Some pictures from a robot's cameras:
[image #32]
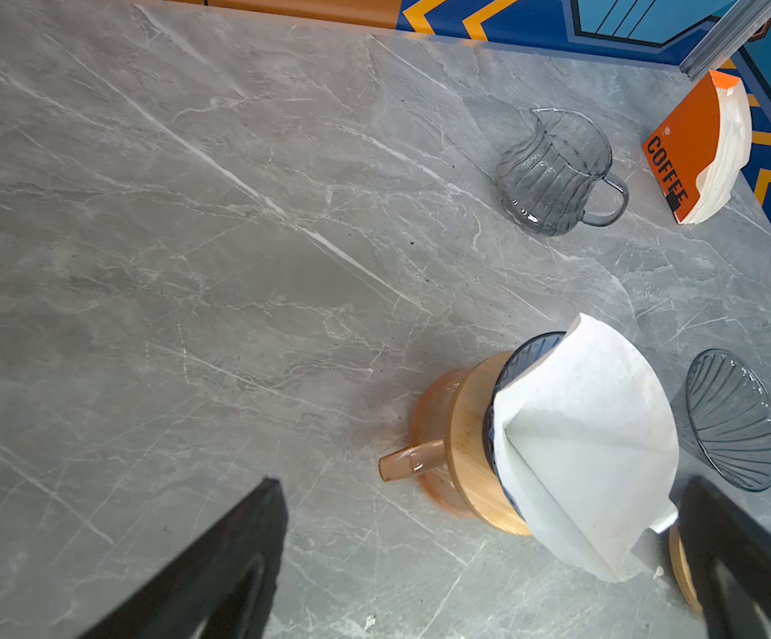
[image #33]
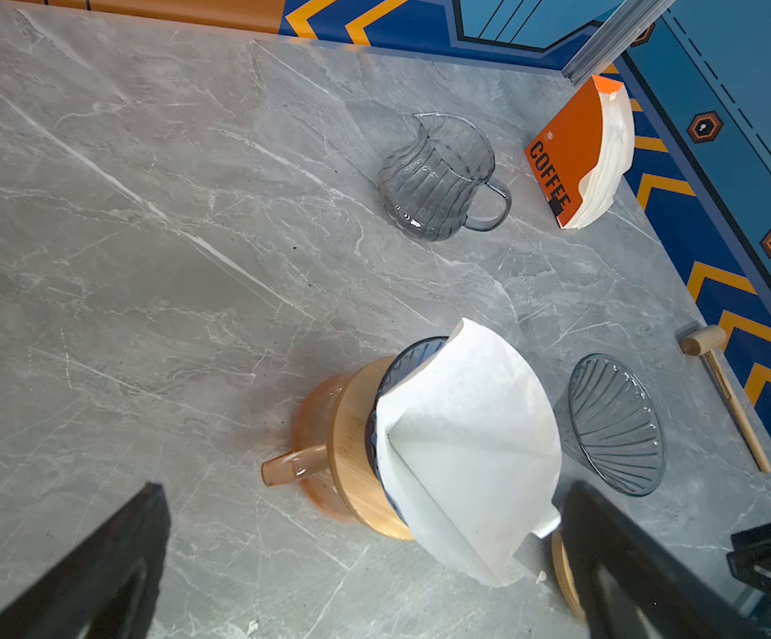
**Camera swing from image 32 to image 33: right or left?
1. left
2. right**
2

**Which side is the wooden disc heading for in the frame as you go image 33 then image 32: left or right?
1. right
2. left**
1

